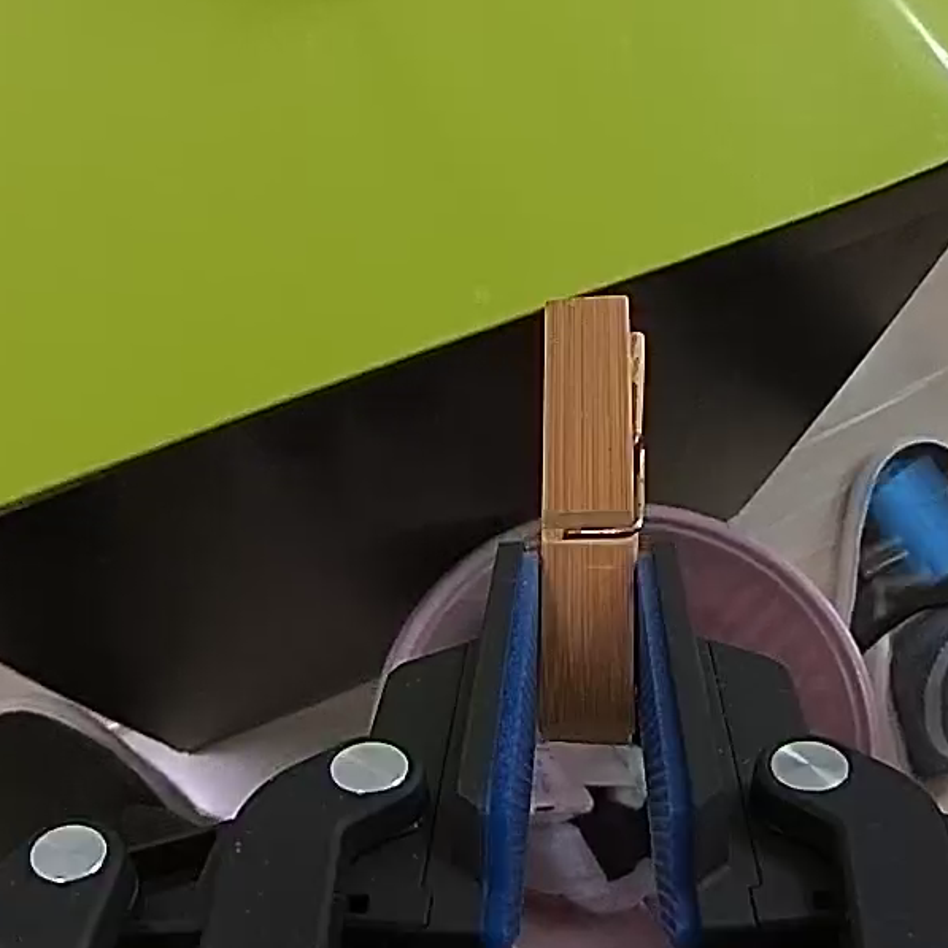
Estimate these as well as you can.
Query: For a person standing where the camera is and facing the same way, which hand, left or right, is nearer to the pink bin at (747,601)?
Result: right
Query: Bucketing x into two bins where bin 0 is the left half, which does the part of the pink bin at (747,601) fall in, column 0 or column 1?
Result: column 1
